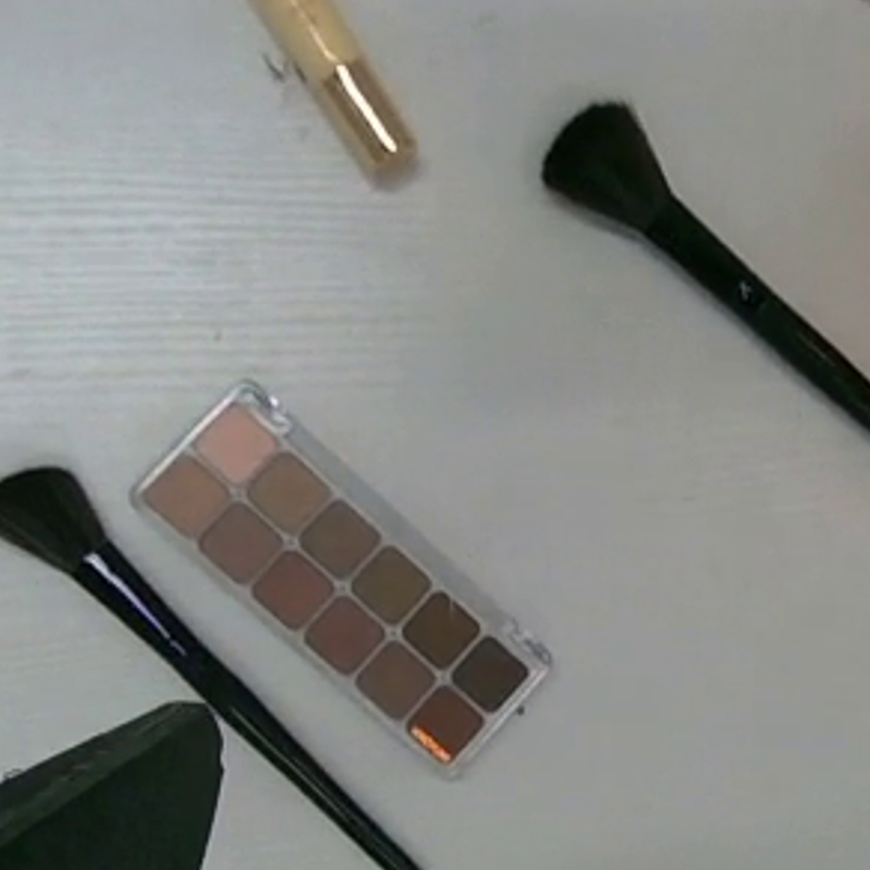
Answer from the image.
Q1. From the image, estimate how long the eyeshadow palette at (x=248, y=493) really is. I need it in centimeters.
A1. About 12.8cm.

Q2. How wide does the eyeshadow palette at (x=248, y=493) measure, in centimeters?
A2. About 5.0cm.

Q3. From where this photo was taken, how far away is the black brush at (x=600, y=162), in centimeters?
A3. About 36.2cm.

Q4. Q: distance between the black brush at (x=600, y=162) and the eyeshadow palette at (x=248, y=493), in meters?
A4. About 0.149m.

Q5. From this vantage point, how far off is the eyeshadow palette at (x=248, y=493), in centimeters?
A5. About 35.1cm.

